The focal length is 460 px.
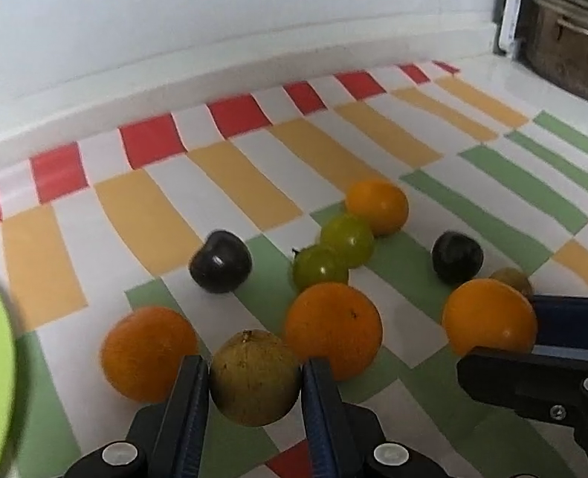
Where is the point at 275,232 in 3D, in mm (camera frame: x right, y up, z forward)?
(-11, 4, 263)

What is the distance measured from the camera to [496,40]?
566 mm

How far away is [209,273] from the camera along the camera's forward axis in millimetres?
214

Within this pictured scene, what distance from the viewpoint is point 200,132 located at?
1.127 ft

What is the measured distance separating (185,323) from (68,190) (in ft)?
0.56

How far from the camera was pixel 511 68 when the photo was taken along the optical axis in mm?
533

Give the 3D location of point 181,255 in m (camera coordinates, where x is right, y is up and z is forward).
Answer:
(-0.061, -0.009, 0.245)

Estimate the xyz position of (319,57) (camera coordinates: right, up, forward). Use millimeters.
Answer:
(26, 169, 403)

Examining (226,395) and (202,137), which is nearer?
(226,395)

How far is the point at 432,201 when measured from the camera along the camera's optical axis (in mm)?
292

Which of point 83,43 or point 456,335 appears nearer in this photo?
point 456,335

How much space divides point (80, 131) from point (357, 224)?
0.21 meters

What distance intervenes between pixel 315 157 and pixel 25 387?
0.788 feet

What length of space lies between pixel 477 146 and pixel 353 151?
112 mm

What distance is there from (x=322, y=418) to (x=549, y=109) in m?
0.46

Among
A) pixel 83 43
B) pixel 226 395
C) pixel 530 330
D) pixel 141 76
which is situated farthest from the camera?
pixel 141 76

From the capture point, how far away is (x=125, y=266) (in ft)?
0.78

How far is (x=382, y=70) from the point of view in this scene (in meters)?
0.44

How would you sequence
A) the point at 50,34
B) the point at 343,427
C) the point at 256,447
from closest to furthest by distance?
the point at 343,427, the point at 256,447, the point at 50,34

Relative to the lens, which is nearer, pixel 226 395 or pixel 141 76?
pixel 226 395

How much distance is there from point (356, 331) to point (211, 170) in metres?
0.18

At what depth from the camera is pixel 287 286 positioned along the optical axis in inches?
9.11

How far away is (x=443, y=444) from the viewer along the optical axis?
167 mm
